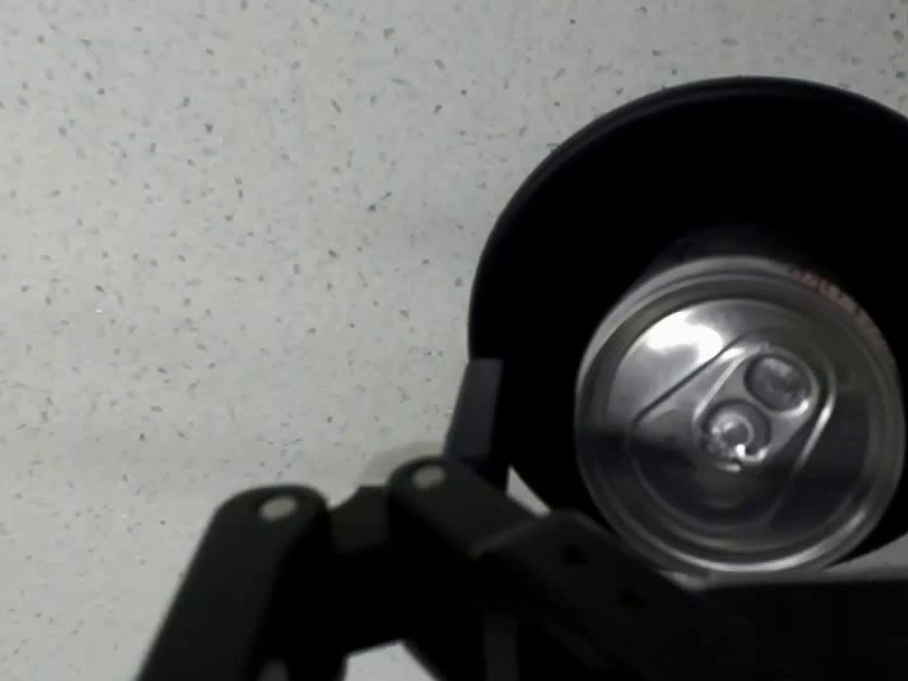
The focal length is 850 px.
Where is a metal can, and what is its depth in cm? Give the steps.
Location: (737, 390)
Edges: (576, 412), (902, 412)
Apparent size = 902 - 576 = 326 px
True size ~ 5.4 cm
Distance = focal length * true size / apparent size = 850 * 5.4 / 326 = 14.1 cm
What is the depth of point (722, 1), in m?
0.22
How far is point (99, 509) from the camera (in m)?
0.31
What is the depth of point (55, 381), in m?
0.29
